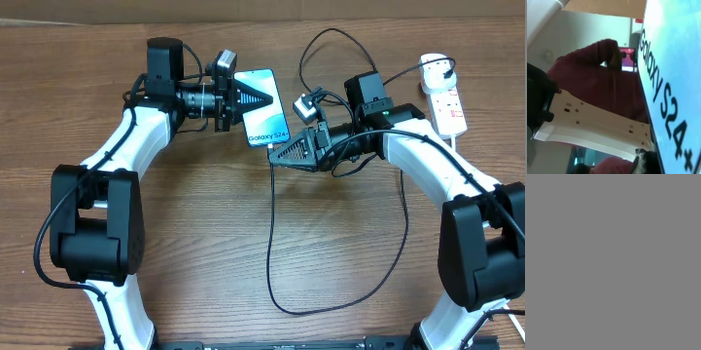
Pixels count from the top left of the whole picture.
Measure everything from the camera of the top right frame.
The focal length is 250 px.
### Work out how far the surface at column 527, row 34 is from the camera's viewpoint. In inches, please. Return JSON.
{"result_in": 10}

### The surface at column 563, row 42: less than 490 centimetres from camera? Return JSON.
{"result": true}

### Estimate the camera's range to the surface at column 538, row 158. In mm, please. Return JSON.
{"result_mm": 3893}

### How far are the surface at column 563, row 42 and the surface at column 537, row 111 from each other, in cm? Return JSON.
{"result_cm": 366}

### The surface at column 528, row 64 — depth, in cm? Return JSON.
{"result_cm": 37}

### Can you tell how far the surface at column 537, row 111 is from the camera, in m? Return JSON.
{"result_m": 0.34}

